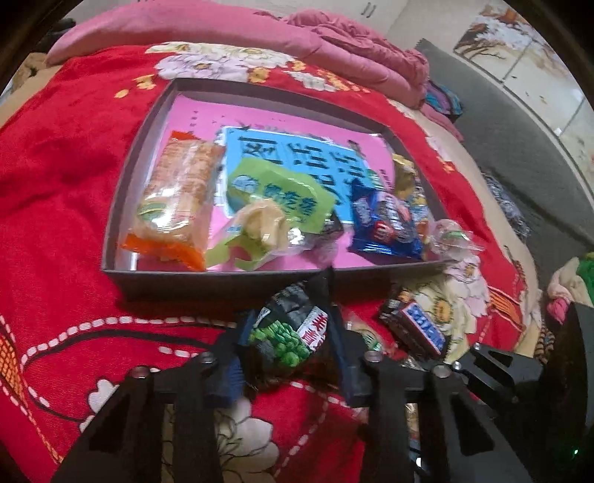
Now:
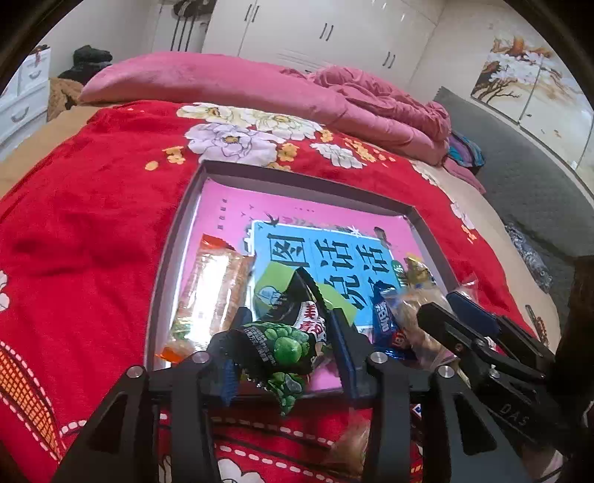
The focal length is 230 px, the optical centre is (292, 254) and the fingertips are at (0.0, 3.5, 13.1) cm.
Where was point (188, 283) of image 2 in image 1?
[156, 168]
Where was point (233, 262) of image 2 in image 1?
[202, 148]
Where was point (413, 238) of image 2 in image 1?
[388, 154]
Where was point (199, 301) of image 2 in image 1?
[166, 182]
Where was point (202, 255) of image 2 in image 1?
[170, 144]
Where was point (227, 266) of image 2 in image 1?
[196, 151]
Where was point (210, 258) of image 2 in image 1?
[178, 146]
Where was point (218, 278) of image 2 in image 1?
[187, 162]
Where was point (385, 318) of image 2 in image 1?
[365, 211]
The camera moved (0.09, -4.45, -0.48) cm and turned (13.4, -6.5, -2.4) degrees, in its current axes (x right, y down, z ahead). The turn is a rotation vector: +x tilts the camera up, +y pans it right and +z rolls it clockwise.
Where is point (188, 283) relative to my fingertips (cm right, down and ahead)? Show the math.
Match in image 1: (156, 168)
Lens distortion: too large to triangulate
Estimated depth ≈ 13.7 cm
Right of the camera ≈ -6.7 cm
Down from the camera ≈ 1.8 cm
Offset = (right, down, depth) - fingertips = (-6.7, 1.8, 13.7) - (0.0, 3.5, 13.1) = (-6.7, -1.7, 0.6) cm
Would the fingertips close on that exact spot? no
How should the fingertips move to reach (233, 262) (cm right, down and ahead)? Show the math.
Match in image 1: (202, 148)
Lens distortion: too large to triangulate
Estimated depth ≈ 15.8 cm
Right of the camera ≈ -4.2 cm
Down from the camera ≈ 0.5 cm
Offset = (right, down, depth) - fingertips = (-4.2, 0.5, 15.8) - (0.0, 3.5, 13.1) = (-4.2, -3.0, 2.7) cm
Would the fingertips close on that exact spot? no
